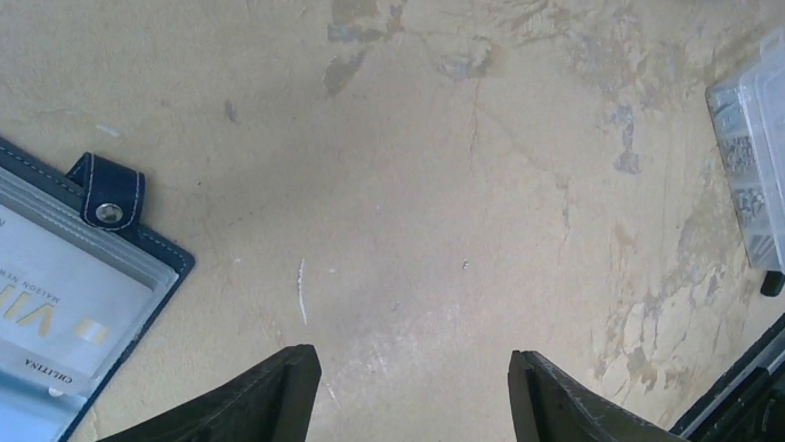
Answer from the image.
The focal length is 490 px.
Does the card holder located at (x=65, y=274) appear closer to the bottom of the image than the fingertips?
no

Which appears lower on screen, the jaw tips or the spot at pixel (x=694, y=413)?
the spot at pixel (x=694, y=413)

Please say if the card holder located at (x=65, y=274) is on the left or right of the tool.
left

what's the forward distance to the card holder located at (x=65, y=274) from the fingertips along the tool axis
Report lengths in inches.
2.1

